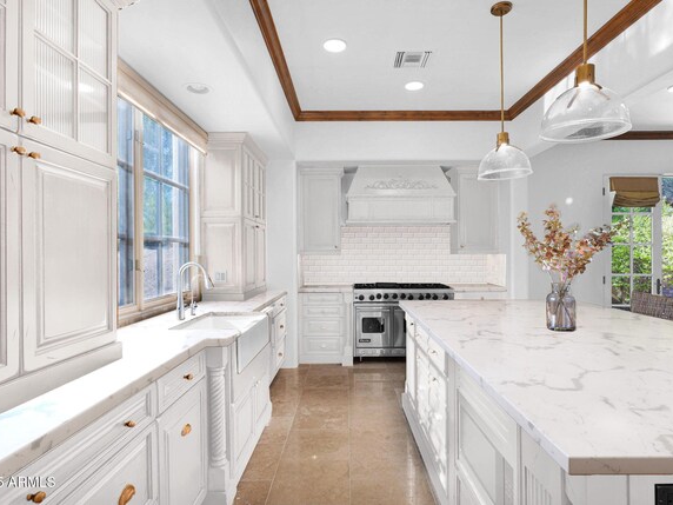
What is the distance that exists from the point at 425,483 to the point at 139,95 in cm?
295

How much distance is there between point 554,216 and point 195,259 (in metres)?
3.00

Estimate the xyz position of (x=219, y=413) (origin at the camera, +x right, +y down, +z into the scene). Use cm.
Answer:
(-60, 83, 211)

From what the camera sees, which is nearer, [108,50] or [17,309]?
[17,309]

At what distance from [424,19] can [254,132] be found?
1768 millimetres

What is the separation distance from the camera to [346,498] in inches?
87.4

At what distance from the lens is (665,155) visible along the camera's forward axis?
16.8 ft

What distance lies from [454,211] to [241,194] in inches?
108

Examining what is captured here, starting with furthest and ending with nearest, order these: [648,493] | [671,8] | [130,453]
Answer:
1. [671,8]
2. [130,453]
3. [648,493]

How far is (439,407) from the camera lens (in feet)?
7.20

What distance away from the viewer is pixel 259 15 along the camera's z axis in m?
2.57

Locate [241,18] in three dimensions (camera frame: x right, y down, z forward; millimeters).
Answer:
(-532, -1321, 2304)

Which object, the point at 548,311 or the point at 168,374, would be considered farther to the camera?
the point at 548,311

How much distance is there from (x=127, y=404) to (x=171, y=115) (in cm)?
235

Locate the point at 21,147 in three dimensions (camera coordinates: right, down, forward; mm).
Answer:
(-871, -290, 1148)

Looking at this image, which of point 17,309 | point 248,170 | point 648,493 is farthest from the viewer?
point 248,170

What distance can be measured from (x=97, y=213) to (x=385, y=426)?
99.1 inches

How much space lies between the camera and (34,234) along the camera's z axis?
1.21 meters

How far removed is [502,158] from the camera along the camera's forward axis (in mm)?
2576

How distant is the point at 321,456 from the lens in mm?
2683

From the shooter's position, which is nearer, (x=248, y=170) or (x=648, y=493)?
(x=648, y=493)

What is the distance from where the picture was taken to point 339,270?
219 inches

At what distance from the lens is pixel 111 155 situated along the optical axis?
160 cm
